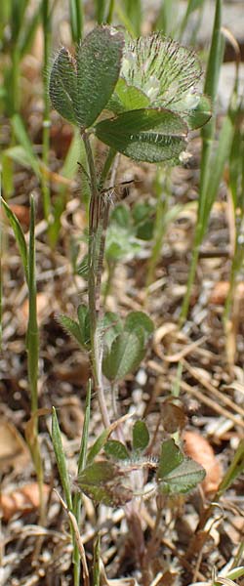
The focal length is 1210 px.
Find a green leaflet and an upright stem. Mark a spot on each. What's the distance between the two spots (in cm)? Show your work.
Green leaflet: pixel (87, 76), depth ≈ 18.1 cm
Upright stem: pixel (94, 285), depth ≈ 19.7 cm
Difference across the image ≈ 3.1 cm
Depth difference = 19.7 − 18.1 = 1.6 cm
Straight-line distance = √(difference across the image² + depth difference²) = √(3.1² + 1.6²) = 3.5 cm
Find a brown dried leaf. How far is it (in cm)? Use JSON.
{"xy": [204, 459], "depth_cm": 24.1}
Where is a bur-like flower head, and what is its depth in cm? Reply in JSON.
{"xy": [162, 72], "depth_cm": 18.9}
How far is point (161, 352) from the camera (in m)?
0.275
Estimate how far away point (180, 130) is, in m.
0.182
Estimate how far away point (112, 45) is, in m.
0.178
